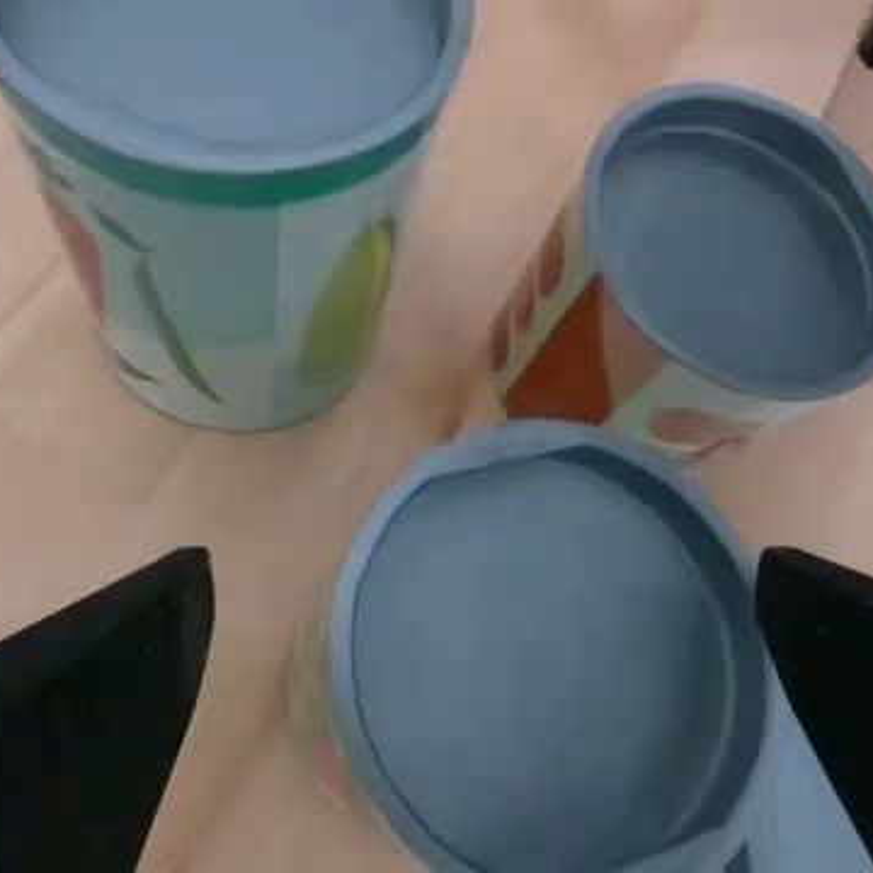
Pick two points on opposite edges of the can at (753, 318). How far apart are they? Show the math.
Real size: about 5.7 cm
Opposite edges: (564, 210), (865, 382)
Apparent size = sqrt((865 - 564)^2 + (382 - 210)^2) = 347 px
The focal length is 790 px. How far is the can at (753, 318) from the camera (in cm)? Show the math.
Depth = focal length * real size / apparent size = 790 * 5.7 / 347 = 13.0 cm
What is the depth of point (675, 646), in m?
0.111
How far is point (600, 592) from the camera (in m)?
0.111
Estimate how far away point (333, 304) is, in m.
0.128
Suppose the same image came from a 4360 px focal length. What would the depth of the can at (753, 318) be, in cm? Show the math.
Depth = focal length * real size / apparent size = 4360 * 5.7 / 347 = 71.6 cm
